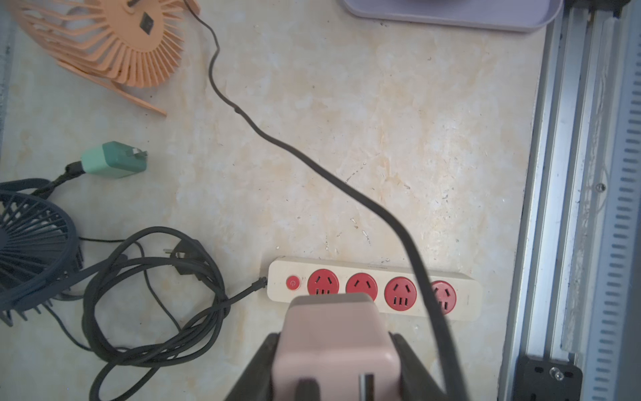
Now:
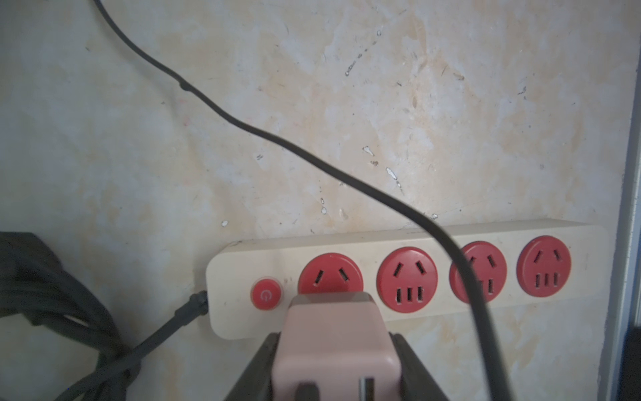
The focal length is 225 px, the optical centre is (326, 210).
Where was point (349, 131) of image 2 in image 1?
[344, 209]
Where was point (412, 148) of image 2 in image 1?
[377, 221]
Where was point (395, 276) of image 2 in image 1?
[355, 286]
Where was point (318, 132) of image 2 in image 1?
[328, 208]
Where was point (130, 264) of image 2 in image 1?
[233, 259]
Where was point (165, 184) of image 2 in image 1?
[254, 225]
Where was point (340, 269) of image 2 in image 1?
[328, 277]
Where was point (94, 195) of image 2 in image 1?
[224, 226]
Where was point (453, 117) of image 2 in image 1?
[402, 207]
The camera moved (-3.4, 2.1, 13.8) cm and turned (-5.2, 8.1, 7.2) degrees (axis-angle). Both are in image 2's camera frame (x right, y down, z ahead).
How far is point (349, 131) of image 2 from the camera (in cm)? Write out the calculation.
Same point in image 1: (344, 209)
Lens distortion: small
With the camera's turn undone = (344, 209) rotated by (5.2, -8.1, -7.2) degrees = (311, 188)
Disparity in y = 188 − 131 = 57 px
Pixels from centre = 188 − 210 = -22 px
Depth = (focal length × move down − pixels from centre × move ahead) / disparity = (225 × 2.1 − (-22) × 13.8) / 57 = (472.5 − (-303.6)) / 57 = 776.1 / 57 = 13.6 cm
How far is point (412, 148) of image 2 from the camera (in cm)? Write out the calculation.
Same point in image 1: (377, 221)
Lens distortion: small
With the camera's turn undone = (377, 221) rotated by (5.2, -8.1, -7.2) degrees = (344, 196)
Disparity in x = 344 − 412 = -68 px
Pixels from centre = 344 − 326 = 18 px
Depth = (focal length × move right − pixels from centre × move ahead) / disparity = (225 × (-3.4) − 18 × 13.8) / (-68) = (-765 − 248.4) / (-68) = -1013.4 / (-68) = 14.9 cm
